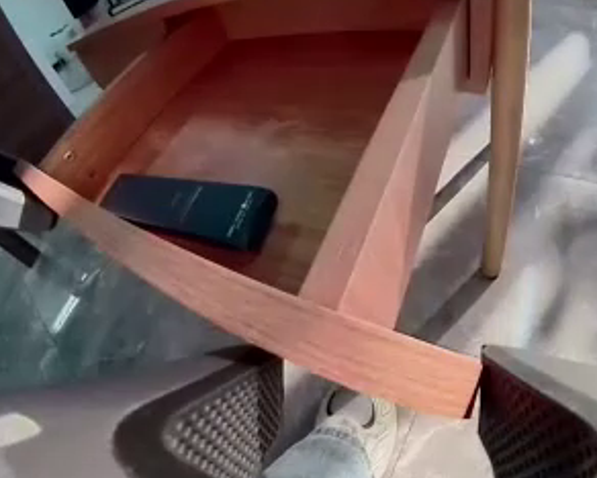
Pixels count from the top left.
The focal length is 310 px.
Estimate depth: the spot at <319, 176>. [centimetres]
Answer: About 21.7 cm.
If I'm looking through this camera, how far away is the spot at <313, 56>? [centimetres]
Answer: Looks like 29.1 cm.
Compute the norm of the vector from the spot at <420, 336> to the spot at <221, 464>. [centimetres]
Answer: About 40.2 cm apart.
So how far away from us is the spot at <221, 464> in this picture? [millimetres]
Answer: I'd estimate 89 mm.
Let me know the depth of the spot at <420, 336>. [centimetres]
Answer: Estimated at 42.9 cm.
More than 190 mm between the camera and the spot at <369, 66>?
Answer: yep
